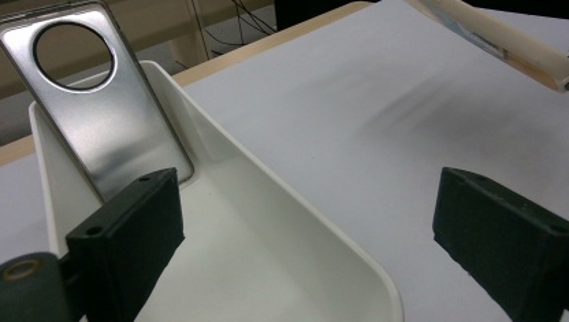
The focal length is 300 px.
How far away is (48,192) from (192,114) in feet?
0.32

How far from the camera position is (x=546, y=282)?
0.202 ft

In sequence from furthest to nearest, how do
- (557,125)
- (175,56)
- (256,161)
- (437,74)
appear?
(175,56) > (437,74) > (557,125) > (256,161)

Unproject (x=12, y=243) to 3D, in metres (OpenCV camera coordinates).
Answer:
(-0.228, 0.069, 0.248)

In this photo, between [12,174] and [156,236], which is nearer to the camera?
[156,236]

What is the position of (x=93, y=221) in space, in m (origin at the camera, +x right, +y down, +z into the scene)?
(-0.042, 0.013, 0.065)

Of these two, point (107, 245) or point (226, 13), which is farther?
point (226, 13)

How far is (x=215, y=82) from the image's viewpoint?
1.372 ft

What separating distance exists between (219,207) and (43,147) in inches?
4.93

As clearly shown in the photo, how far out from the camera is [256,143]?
314mm

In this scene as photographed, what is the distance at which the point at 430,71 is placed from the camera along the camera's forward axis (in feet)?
1.26

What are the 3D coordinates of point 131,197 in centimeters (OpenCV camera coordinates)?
(-3.9, 0.9, 7.5)

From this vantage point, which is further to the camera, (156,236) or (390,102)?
(390,102)

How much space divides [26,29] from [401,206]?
1.022 ft

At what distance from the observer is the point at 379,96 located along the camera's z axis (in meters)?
0.35

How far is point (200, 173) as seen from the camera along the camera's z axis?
0.897ft

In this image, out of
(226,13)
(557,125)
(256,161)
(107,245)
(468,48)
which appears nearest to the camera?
(107,245)

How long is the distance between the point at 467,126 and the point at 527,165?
64mm

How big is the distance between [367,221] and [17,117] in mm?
2349

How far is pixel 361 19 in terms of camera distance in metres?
0.54

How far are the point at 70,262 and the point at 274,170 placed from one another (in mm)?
224

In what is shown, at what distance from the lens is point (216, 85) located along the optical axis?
0.41 metres

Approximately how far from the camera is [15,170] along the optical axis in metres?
0.32
